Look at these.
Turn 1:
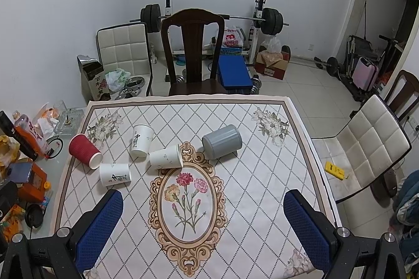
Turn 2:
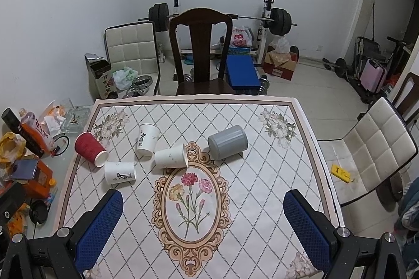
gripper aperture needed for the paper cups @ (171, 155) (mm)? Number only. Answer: 60
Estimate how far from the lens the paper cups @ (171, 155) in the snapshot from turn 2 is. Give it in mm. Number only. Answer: 542
